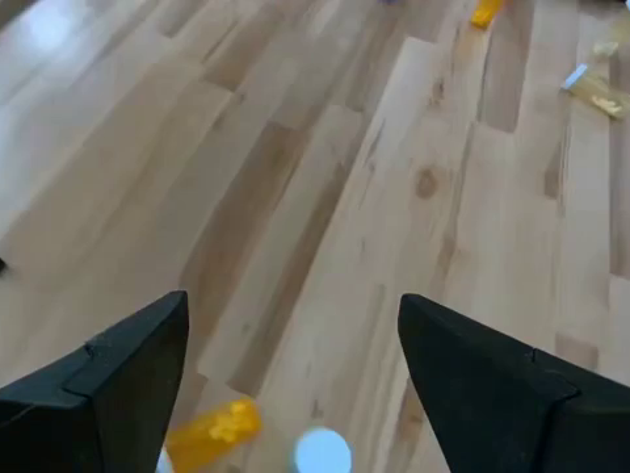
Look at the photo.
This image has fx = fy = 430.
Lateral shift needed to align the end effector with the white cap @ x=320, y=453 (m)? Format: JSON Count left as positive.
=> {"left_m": -0.017}
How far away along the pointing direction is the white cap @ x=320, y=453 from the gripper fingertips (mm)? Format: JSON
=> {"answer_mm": 61}
